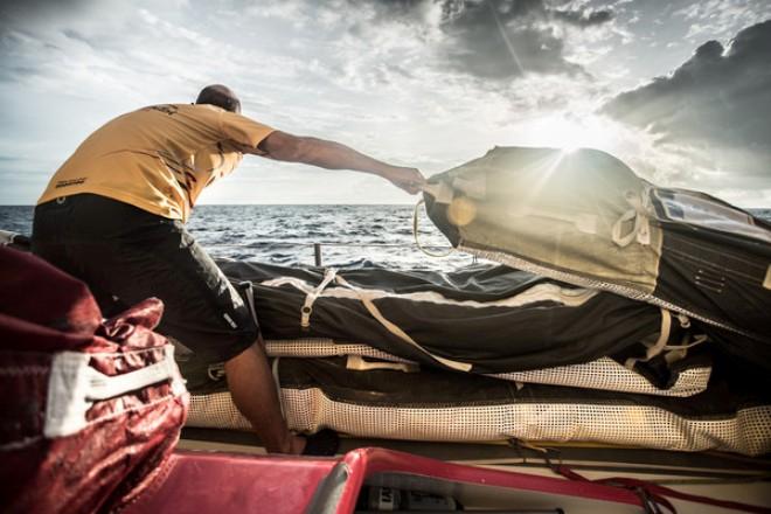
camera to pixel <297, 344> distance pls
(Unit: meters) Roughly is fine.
1.6 m

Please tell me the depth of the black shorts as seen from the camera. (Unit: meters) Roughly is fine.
1.4 m

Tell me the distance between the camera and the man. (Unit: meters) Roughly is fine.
1.4 m

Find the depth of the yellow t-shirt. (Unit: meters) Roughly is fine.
1.5 m

